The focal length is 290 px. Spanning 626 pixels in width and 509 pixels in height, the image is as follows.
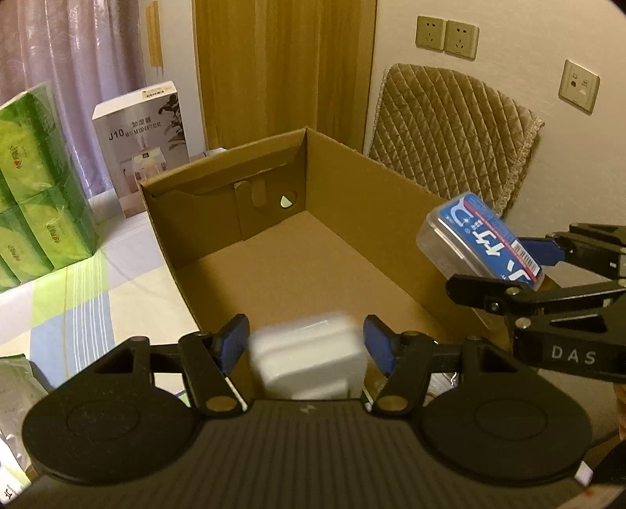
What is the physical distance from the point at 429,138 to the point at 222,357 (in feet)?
2.244

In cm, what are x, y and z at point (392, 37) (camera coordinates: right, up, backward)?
(22.8, 57.0, -61.1)

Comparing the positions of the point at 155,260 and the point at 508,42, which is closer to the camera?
the point at 155,260

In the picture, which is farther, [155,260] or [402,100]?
[402,100]

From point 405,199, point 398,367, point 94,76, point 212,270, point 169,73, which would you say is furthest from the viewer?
point 94,76

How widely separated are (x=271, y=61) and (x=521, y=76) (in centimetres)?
54.6

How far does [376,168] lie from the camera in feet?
0.916

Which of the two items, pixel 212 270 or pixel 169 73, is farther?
pixel 169 73

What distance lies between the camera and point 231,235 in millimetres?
362

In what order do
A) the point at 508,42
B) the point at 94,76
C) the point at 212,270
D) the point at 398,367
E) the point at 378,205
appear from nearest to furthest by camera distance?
the point at 398,367 < the point at 378,205 < the point at 212,270 < the point at 508,42 < the point at 94,76

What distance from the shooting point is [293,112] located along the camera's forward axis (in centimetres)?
66.2

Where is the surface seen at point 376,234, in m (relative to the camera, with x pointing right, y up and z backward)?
(0.079, 0.017, -0.326)

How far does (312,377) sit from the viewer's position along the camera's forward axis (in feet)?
0.383

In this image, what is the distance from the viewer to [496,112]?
1.503ft

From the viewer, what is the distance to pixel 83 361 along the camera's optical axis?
0.777 feet

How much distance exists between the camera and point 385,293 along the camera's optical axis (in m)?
0.325

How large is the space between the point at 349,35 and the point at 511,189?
0.545 meters

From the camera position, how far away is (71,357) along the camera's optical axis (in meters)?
0.237

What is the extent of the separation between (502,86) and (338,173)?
1.601 feet

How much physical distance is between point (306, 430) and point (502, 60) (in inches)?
28.18

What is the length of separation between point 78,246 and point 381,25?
2.825ft

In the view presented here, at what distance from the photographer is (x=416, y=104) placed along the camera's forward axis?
60.8 cm

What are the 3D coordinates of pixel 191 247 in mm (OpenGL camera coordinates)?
(-140, 3, -333)
